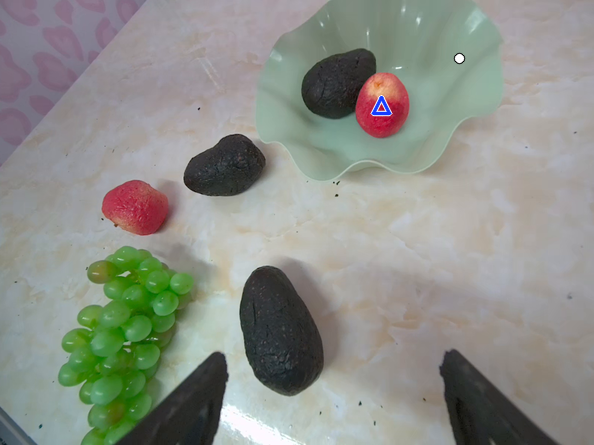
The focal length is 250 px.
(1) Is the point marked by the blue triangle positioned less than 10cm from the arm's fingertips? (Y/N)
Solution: N
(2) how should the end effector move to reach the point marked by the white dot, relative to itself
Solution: 12.5cm to the right, then 11.2cm up, then 21.6cm forward
